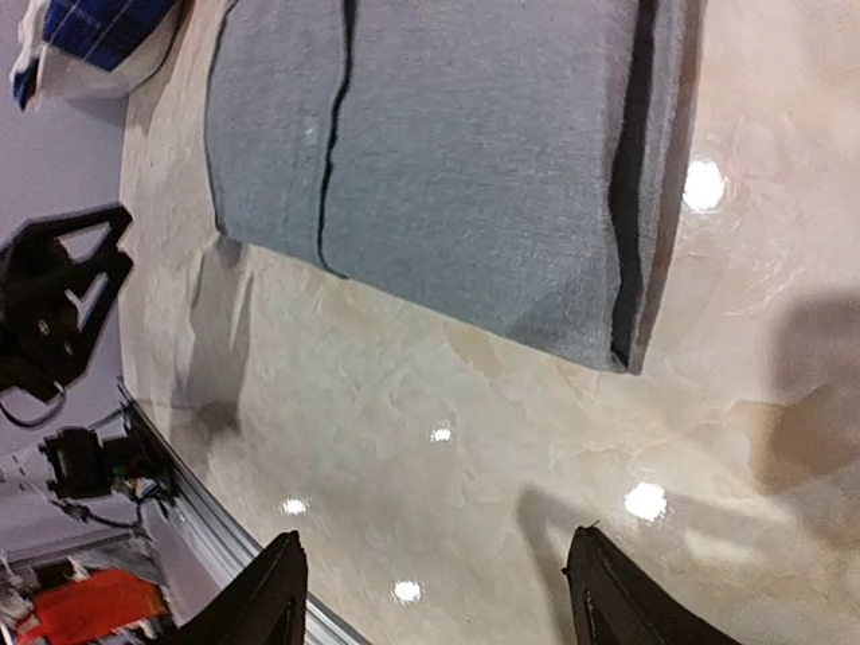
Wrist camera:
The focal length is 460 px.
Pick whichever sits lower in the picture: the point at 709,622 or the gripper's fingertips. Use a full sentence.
In the picture, the point at 709,622 appears lower than the gripper's fingertips.
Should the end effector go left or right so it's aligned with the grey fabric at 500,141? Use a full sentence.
To grasp the grey fabric at 500,141, the jaws have to slide right.
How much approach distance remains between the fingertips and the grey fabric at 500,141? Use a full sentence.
Depth-wise, along the approach, the grey fabric at 500,141 lies in front of the fingers by 59 millimeters.
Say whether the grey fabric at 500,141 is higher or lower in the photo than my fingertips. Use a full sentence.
The grey fabric at 500,141 is higher in the photo.
